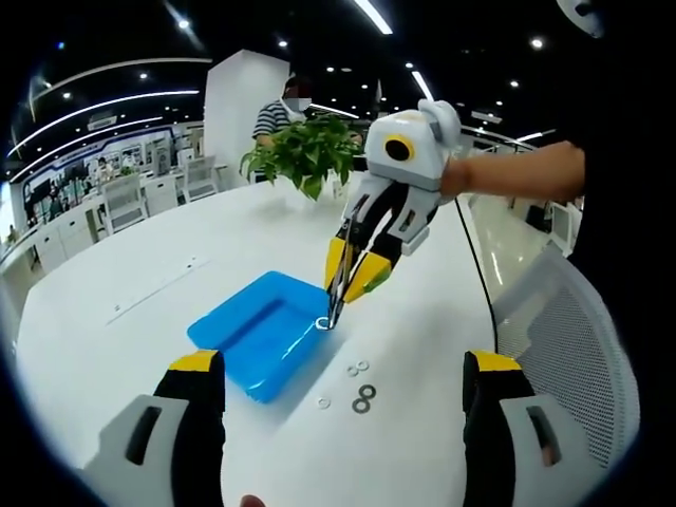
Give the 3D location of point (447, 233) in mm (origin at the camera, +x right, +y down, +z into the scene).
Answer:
(335, -66, 656)

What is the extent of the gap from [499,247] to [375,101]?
243.5cm

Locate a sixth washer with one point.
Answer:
(323, 322)

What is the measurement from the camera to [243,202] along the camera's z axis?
0.864 metres

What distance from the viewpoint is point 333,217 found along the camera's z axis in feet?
2.359

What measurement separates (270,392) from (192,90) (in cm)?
555.2

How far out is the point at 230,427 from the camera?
0.157 metres

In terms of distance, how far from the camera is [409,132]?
0.505 ft

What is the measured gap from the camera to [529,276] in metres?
0.288

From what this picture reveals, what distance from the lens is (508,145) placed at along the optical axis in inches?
165.02

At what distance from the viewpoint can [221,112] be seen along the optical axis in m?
2.463

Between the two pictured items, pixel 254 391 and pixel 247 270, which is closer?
pixel 254 391

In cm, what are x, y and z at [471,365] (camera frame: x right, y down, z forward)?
(6.0, 5.2, 8.1)

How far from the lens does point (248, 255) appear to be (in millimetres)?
473

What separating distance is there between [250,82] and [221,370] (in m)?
3.644

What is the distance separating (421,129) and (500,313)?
1.195 ft

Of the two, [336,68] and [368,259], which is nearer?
[368,259]

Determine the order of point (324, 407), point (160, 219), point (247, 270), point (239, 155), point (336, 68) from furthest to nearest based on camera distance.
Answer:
1. point (336, 68)
2. point (239, 155)
3. point (160, 219)
4. point (247, 270)
5. point (324, 407)
